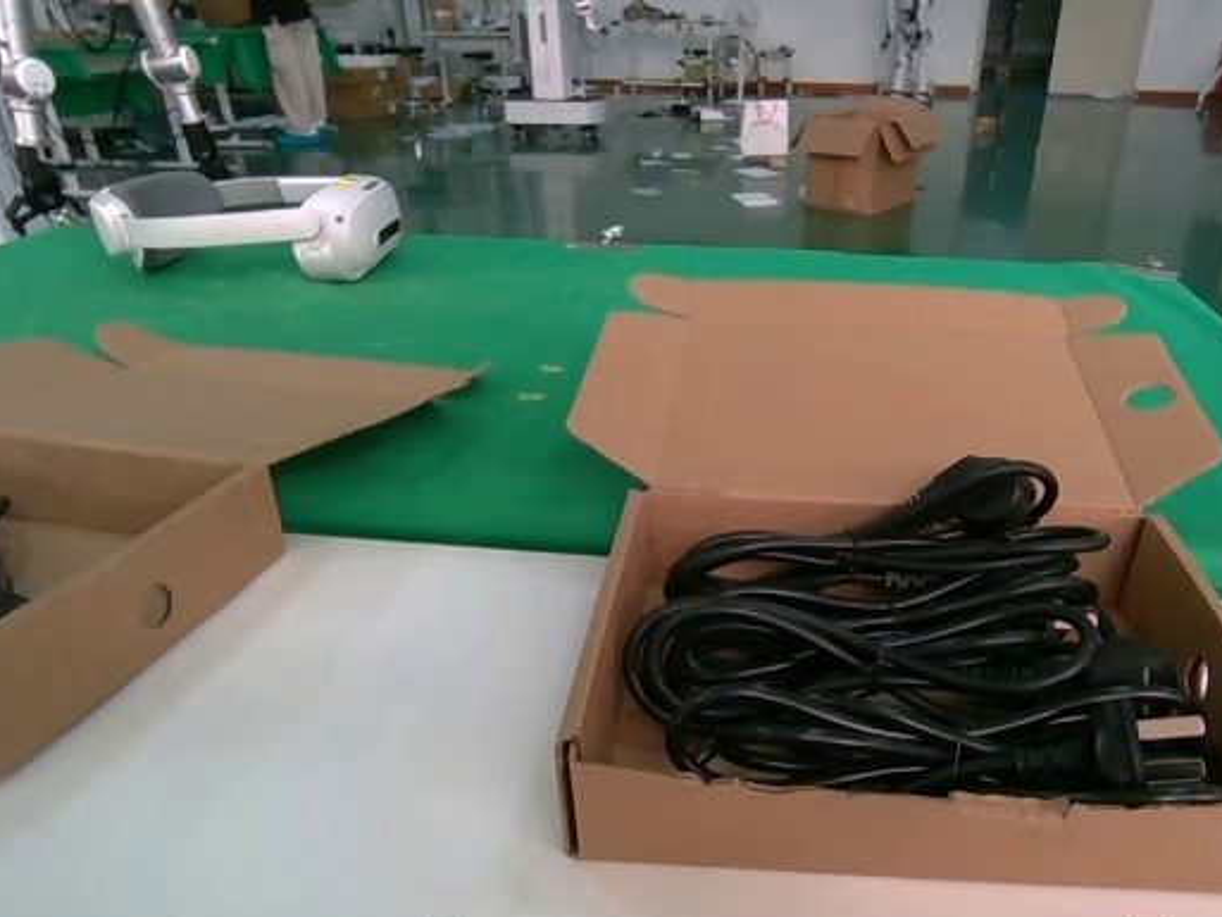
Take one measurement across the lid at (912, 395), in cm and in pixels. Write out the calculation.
True size ~ 32.2 cm
Edge pixels: (584, 378), (1200, 411)
Size in the image = sqrt((1200 - 584)**2 + (411 - 378)**2) = 617 px
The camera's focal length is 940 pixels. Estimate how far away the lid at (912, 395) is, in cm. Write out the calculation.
Depth = focal length * true size / size in the image = 940 * 32.2 / 617 = 49.1 cm
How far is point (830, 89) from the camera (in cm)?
600.7
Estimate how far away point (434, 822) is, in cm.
33.0
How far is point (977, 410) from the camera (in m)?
0.494
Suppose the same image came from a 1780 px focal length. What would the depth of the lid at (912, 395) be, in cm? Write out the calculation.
Depth = focal length * true size / size in the image = 1780 * 32.2 / 617 = 92.9 cm
